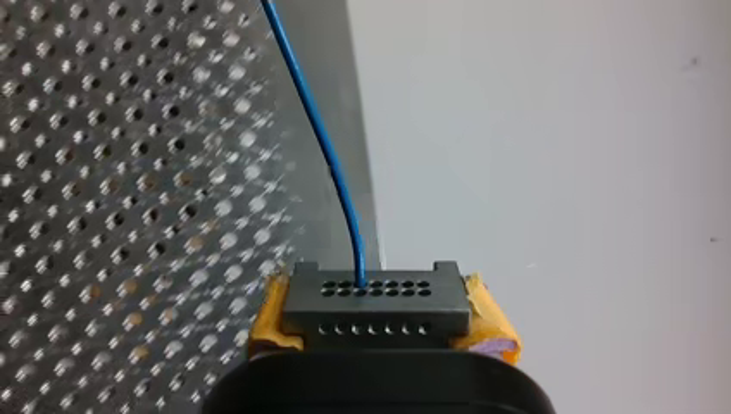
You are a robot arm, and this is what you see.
Q1. So how far away from us is the spot at pixel (61, 219) in this picture? In cm, please. Round it. Number only.
A1. 29

Q2. So how far away from us is the spot at pixel (568, 168) in this picture? In cm, please. Round it. Number only.
A2. 35

Q3. So how far away from us is the spot at pixel (362, 116) in this picture? In cm, please. Round it. Number only.
A3. 33

